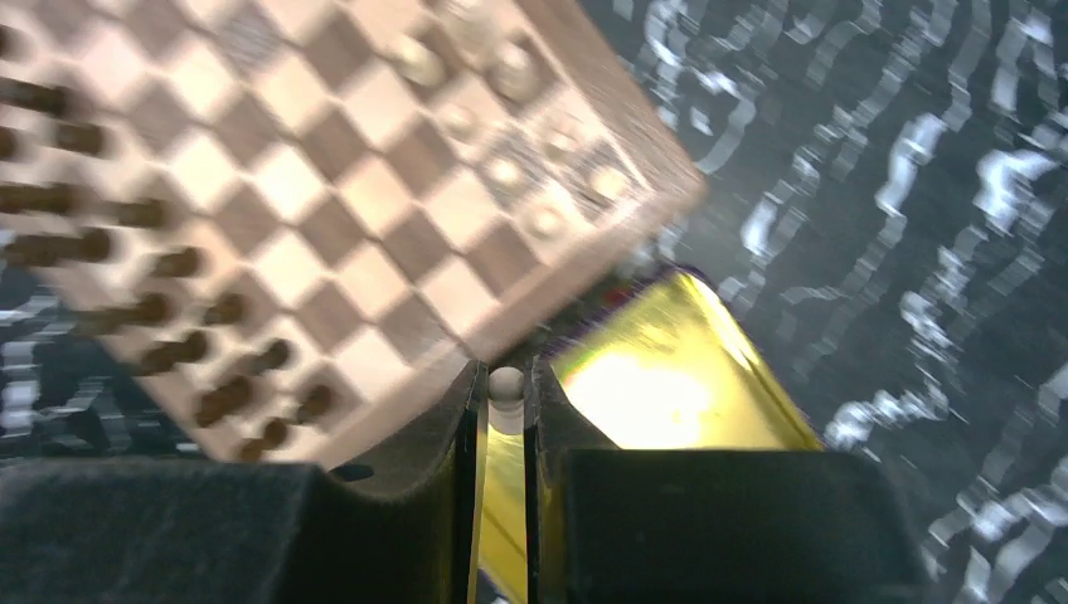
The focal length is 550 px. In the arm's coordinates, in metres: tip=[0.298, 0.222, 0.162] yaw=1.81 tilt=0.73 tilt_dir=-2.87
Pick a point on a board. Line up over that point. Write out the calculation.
Board: pixel (331, 183)
Spot straight below the gripper: (522, 307)
Offset right in the image ≈ -0.091 m
Offset up in the image ≈ 0.060 m
Image right, in the arm's axes = (cos(yaw), sin(yaw)) = (cos(1.81), sin(1.81)) = (-0.237, 0.972)
Image up, in the arm's axes = (-sin(yaw), cos(yaw)) = (-0.972, -0.237)
Move = offset right * image right + offset up * image up = -0.091 * (-0.237, 0.972) + 0.060 * (-0.972, -0.237) = (-0.037, -0.103) m
New position = tip + move = (0.298, 0.222) + (-0.037, -0.103) = (0.261, 0.119) m
Distance to move = sqrt((-0.037)^2 + (-0.103)^2) = 0.109 m
Lined up already (within 0.02 m)? 0.109 >= 0.02, so no
